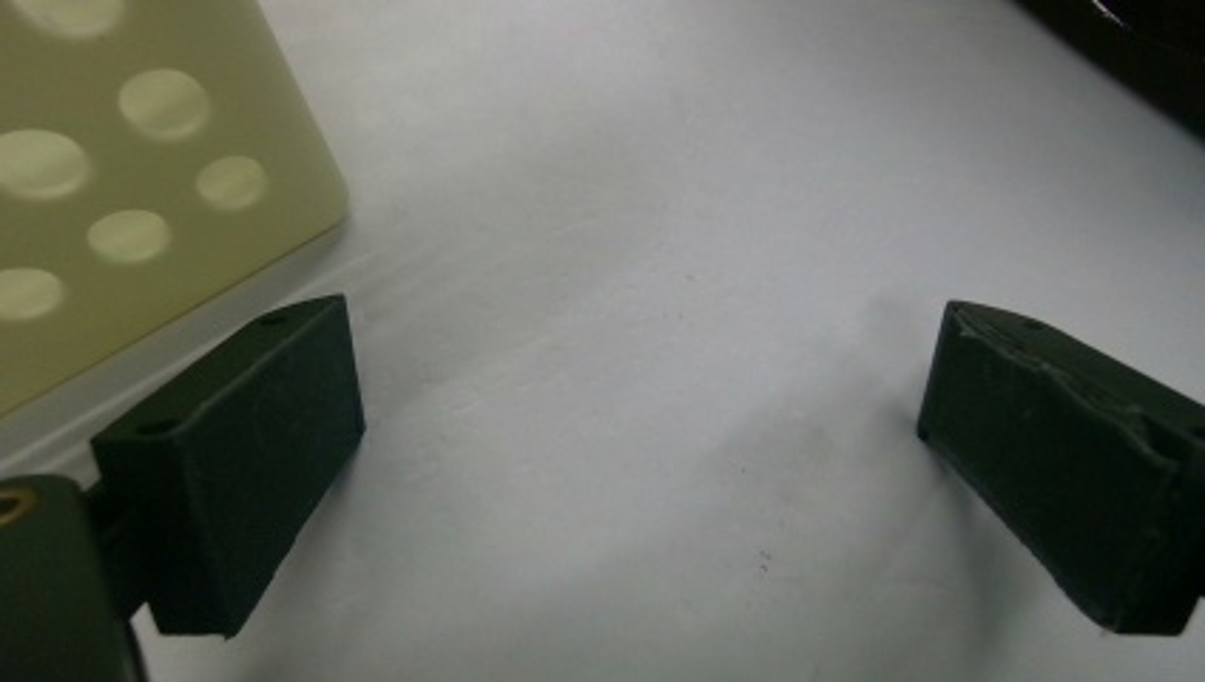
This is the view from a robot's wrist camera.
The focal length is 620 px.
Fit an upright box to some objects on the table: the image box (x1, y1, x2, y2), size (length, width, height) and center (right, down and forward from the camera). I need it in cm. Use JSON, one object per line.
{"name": "black glossy object", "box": [94, 296, 364, 637], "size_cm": [4.4, 1.2, 3.4], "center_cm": [-4.4, 1.3, 7.9]}

